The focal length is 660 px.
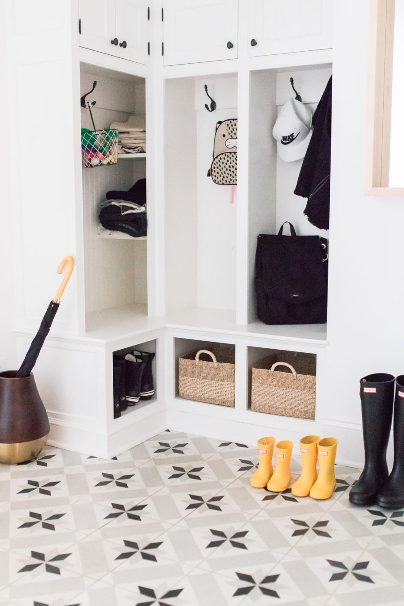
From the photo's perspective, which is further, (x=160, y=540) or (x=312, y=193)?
(x=312, y=193)

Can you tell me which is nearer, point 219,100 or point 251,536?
point 251,536

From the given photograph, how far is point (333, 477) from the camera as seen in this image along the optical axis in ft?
8.65

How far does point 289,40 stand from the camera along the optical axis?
2889 millimetres

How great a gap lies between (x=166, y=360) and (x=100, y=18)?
1.65m

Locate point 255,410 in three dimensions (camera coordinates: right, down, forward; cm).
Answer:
(26, 52, 316)

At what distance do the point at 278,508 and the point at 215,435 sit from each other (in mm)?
762

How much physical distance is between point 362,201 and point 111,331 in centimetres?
129

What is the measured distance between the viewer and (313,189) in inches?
117

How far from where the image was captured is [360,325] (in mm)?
2795

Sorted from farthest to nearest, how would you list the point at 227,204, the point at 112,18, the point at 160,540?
the point at 227,204 > the point at 112,18 > the point at 160,540

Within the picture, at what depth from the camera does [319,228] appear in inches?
124

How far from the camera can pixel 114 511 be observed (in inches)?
98.0

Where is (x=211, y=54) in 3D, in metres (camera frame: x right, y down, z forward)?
(0.05, -1.18, 3.07)

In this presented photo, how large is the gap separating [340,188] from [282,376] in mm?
901

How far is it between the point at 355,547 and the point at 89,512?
3.17 ft

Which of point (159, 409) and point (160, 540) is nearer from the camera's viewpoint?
point (160, 540)

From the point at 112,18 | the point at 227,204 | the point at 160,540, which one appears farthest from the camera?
the point at 227,204

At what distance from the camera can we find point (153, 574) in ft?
6.82

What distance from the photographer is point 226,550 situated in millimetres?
2211

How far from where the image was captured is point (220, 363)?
3.21 meters

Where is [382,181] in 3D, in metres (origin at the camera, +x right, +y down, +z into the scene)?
(0.72, -0.49, 2.60)

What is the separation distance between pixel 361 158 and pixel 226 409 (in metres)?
1.35
